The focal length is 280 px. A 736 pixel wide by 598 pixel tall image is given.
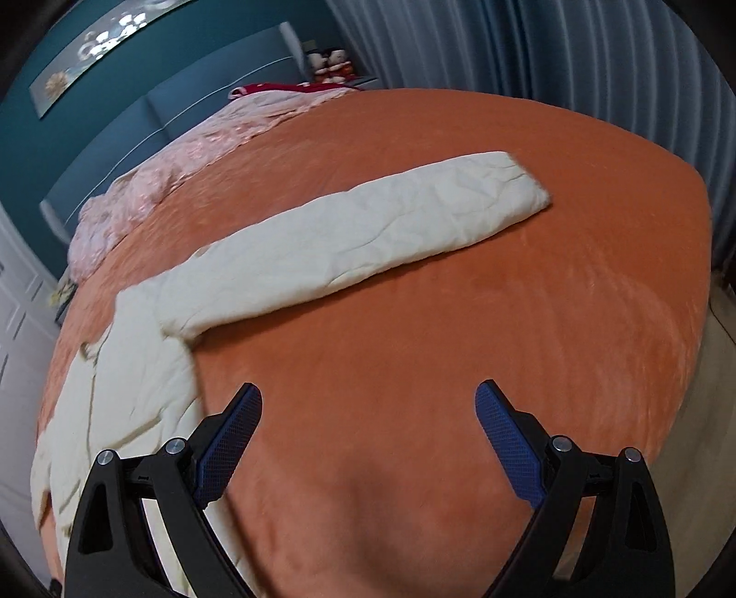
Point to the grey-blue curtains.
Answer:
(575, 60)

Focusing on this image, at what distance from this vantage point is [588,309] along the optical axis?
15.5 centimetres

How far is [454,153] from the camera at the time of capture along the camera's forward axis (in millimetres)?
371

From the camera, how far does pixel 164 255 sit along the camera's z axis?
1.653 feet

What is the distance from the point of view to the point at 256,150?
0.796 metres

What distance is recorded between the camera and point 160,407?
193mm

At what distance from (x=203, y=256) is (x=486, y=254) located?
1.089 ft

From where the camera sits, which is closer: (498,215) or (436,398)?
(436,398)

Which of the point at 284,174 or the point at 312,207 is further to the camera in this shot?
the point at 284,174

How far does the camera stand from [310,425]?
0.172 meters

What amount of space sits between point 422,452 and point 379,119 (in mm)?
703

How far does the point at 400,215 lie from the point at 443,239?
2.21 inches

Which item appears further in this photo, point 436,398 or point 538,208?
point 538,208

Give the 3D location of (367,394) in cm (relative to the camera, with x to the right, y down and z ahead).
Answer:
(-0.2, 5.4, 17.5)

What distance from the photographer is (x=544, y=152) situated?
30.9cm

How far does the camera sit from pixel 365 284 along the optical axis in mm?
233

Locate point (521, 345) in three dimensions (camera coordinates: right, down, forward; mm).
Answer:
(94, 23, 161)

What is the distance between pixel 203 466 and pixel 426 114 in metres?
0.698
